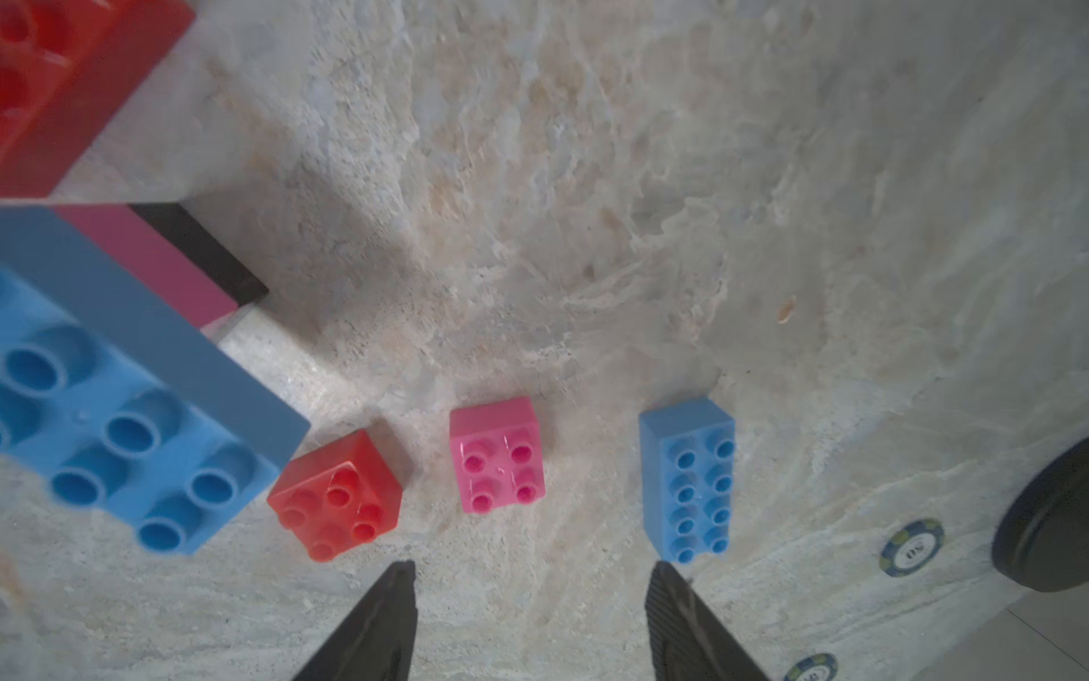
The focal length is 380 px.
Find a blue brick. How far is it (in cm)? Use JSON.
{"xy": [686, 433], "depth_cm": 15.0}
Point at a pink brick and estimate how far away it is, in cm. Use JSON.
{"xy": [493, 431], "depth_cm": 13.5}
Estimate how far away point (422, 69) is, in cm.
11.0
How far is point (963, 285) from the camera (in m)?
0.17
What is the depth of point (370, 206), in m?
0.12
